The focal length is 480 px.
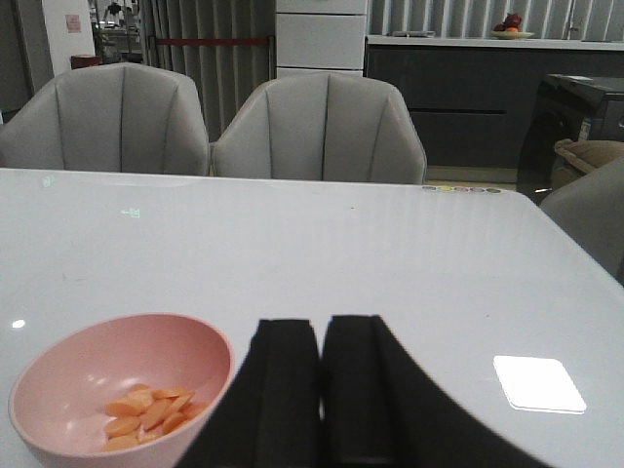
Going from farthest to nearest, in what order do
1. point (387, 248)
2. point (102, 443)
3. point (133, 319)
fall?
point (387, 248)
point (133, 319)
point (102, 443)

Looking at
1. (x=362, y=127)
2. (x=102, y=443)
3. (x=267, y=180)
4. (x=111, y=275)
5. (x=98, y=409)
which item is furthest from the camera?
(x=362, y=127)

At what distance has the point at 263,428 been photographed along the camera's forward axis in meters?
0.076

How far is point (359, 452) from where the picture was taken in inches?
2.96

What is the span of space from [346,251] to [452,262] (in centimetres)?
13.1

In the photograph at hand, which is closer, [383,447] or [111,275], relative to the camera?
[383,447]

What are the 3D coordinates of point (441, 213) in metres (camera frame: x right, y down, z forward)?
(0.203, -0.015, 0.739)

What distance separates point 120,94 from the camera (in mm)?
1183

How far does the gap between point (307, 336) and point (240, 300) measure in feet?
1.320

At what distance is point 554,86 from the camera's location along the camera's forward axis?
1.926 meters

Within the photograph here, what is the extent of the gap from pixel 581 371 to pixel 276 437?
41.7 centimetres

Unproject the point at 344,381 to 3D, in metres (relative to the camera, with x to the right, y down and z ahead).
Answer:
(0.007, 0.030, 0.092)

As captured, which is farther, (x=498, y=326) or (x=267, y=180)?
(x=267, y=180)

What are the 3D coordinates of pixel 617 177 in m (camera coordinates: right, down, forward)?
(0.449, -0.065, 0.705)

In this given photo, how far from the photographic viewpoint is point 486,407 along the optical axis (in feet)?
1.200

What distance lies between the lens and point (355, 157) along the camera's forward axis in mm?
1121

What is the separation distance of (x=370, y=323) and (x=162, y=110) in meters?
1.129

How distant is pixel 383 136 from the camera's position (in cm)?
107.8

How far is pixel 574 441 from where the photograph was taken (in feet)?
1.109

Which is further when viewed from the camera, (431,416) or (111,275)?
(111,275)

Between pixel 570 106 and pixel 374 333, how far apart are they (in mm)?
1944

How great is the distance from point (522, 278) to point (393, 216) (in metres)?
0.217

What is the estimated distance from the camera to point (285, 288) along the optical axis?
1.717ft
